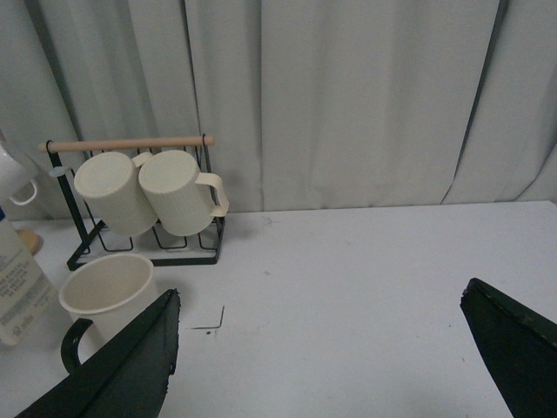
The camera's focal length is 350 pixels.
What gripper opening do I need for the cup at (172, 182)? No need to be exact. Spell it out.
Eighty-seven millimetres.
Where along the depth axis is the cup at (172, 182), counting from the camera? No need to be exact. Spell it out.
Four hundred twenty-six millimetres.
